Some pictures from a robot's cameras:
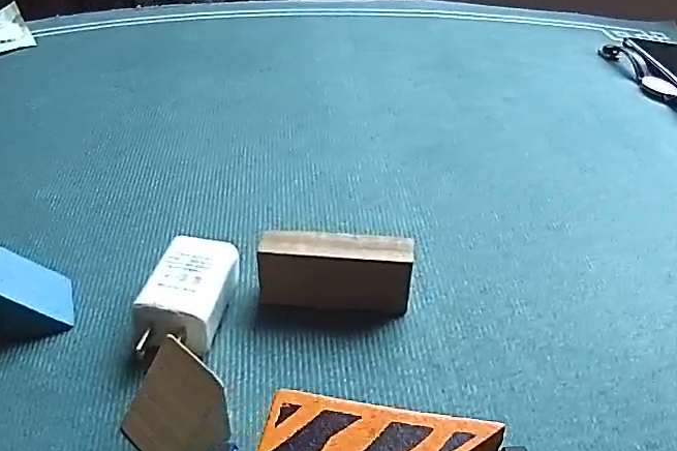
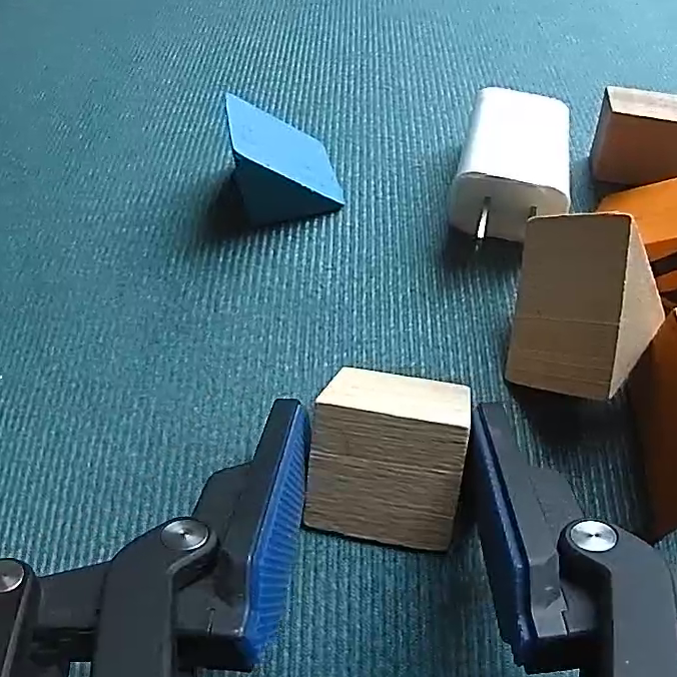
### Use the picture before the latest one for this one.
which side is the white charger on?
Left.

